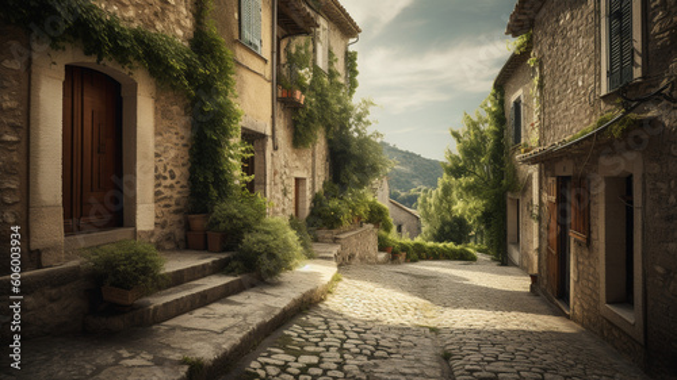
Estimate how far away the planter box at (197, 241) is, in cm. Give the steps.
Endpoints: (186, 240), (206, 240)
Actual span ≈ 30.9 cm
Apparent span = 206 − 186 = 20 px
Focal length ≈ 370 px
Depth = focal length × actual span / apparent span = 370 × 30.9 / 20 = 571.6 cm
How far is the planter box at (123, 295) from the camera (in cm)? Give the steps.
Endpoints: (101, 293), (141, 295)
Actual span ≈ 34.4 cm
Apparent span = √((141 − 101)² + (295 − 293)²) = 40 px
Depth = focal length × actual span / apparent span = 370 × 34.4 / 40 = 318.2 cm
